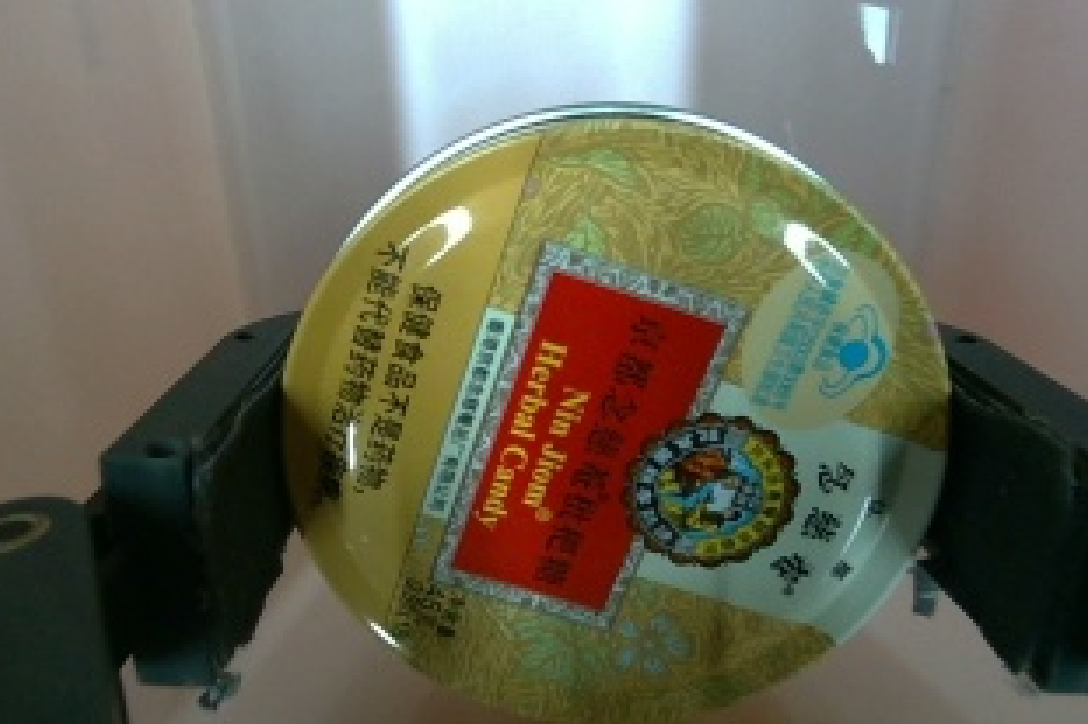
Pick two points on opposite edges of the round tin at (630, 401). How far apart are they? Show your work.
Physical size ≈ 6.1 cm
Edges: (389, 644), (836, 196)
Size in pixels = √((836 − 389)² + (644 − 196)²) = 633 px
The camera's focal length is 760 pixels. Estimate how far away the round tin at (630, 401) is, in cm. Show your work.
Distance from the camera = focal length × physical size ÷ size in pixels = 760 × 6.1 ÷ 633 = 7.3 cm
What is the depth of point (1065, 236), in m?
0.16
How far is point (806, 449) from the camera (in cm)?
7.0
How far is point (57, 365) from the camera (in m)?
0.17
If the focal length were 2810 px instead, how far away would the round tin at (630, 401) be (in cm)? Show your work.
Distance from the camera = focal length × physical size ÷ size in pixels = 2810 × 6.1 ÷ 633 = 27.1 cm
